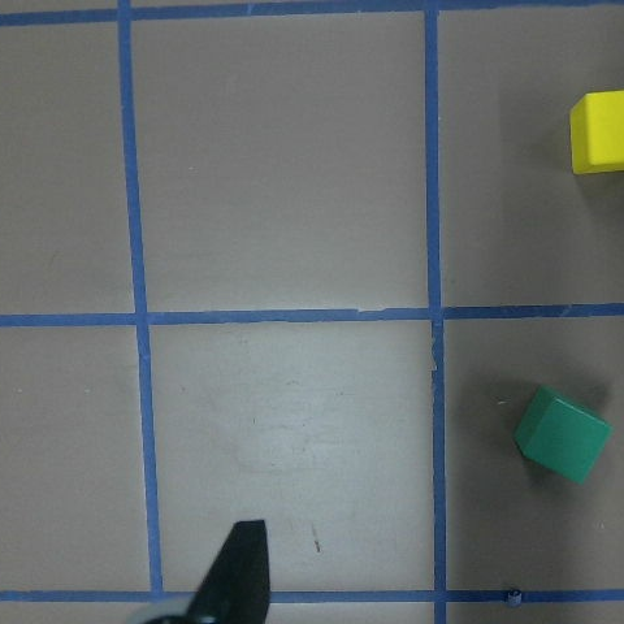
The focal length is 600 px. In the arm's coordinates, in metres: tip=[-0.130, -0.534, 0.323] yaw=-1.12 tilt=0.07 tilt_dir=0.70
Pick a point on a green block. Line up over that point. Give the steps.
Green block: at (560, 434)
Where the gripper would land: (426, 367)
Offset right in the image ≈ 0.095 m
Offset up in the image ≈ -0.044 m
Image right, in the arm's axes = (cos(yaw), sin(yaw)) = (cos(-1.12), sin(-1.12)) = (0.436, -0.900)
Image up, in the arm's axes = (-sin(yaw), cos(yaw)) = (0.900, 0.436)
Move = offset right * image right + offset up * image up = 0.095 * (0.436, -0.900) + (-0.044) * (0.900, 0.436) = (0.002, -0.105) m
New position = tip + move = (-0.130, -0.534) + (0.002, -0.105) = (-0.128, -0.639) m
Distance to move = sqrt(0.002^2 + (-0.105)^2) = 0.105 m
Already lined up (within 0.02 m)? 0.105 >= 0.02, so no
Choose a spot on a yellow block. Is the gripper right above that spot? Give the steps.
Yellow block: at (615, 130)
Where the gripper would land: (426, 367)
Offset right in the image ≈ 0.132 m
Offset up in the image ≈ 0.170 m
Image right, in the arm's axes = (cos(yaw), sin(yaw)) = (cos(-1.12), sin(-1.12)) = (0.436, -0.900)
Image up, in the arm's axes = (-sin(yaw), cos(yaw)) = (0.900, 0.436)
Move = offset right * image right + offset up * image up = 0.132 * (0.436, -0.900) + 0.170 * (0.900, 0.436) = (0.211, -0.045) m
New position = tip + move = (-0.130, -0.534) + (0.211, -0.045) = (0.081, -0.579) m
Distance to move = sqrt(0.211^2 + (-0.045)^2) = 0.216 m
Lined up (within 0.02 m)? 0.216 >= 0.02, so no
